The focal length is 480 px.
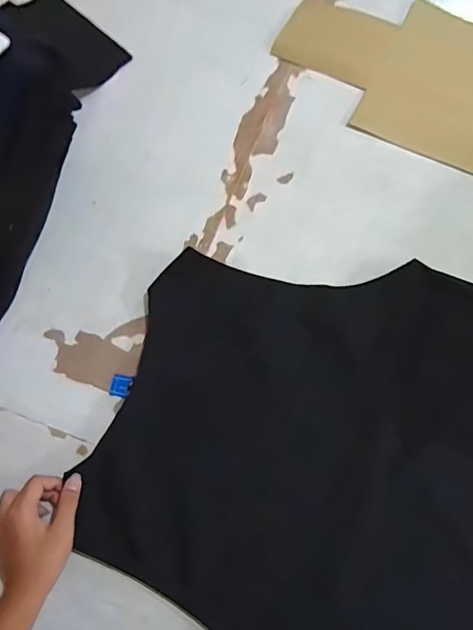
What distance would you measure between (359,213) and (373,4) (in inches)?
15.45

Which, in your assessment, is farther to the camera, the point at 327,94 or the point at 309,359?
the point at 327,94

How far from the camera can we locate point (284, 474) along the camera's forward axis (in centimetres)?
58.5

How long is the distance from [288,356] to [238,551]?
246 mm

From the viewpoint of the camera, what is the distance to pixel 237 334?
57.4 cm

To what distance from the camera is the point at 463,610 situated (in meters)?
0.458

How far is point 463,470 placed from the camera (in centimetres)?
51.3

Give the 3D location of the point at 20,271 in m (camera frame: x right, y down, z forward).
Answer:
(-0.248, -0.049, 0.537)

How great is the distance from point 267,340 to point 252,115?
31.1cm

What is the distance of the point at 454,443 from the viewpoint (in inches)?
20.75

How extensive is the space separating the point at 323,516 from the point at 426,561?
117 millimetres

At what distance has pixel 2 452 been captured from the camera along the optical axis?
467 mm

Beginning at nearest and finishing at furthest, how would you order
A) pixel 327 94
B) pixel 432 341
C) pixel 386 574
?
pixel 386 574 → pixel 432 341 → pixel 327 94

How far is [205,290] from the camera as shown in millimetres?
544

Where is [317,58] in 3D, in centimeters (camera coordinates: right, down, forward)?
(11.1, -35.8, 72.1)

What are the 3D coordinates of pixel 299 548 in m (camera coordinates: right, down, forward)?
(0.076, 0.281, 0.553)

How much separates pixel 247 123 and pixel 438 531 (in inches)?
21.65

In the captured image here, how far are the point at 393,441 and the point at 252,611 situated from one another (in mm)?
259

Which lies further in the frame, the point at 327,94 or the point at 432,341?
the point at 327,94

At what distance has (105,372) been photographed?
0.510 m

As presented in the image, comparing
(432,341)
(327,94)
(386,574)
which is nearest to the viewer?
(386,574)

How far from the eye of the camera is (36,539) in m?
0.394

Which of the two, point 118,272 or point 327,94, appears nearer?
point 118,272
